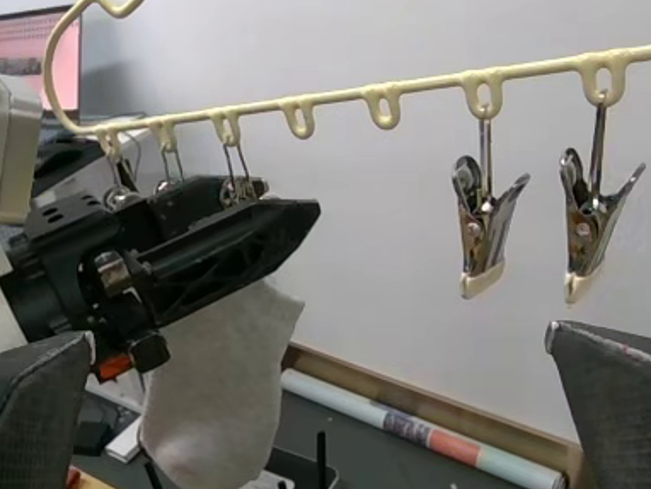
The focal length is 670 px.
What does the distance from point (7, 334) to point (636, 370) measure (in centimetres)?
17.1

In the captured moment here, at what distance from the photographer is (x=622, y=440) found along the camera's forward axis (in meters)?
0.089

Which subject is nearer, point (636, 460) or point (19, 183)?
point (636, 460)

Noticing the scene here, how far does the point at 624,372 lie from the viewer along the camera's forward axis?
0.290 feet

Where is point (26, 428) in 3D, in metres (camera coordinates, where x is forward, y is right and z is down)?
(0.073, -0.035, 0.021)

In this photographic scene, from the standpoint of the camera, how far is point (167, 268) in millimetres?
215

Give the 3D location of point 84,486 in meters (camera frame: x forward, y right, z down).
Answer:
(0.418, -0.159, 0.160)

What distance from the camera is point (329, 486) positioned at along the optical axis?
3.646 feet

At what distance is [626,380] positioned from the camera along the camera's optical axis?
0.288 feet

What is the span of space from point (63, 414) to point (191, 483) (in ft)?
1.016

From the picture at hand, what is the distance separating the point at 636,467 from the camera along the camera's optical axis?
0.085 metres

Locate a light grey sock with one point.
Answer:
[224,372]

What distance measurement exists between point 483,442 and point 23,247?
110.2cm

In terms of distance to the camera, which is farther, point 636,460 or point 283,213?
point 283,213

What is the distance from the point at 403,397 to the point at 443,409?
8.4 centimetres

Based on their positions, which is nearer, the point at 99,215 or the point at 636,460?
the point at 636,460

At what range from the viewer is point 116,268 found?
0.207m

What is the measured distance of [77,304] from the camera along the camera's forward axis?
8.06 inches
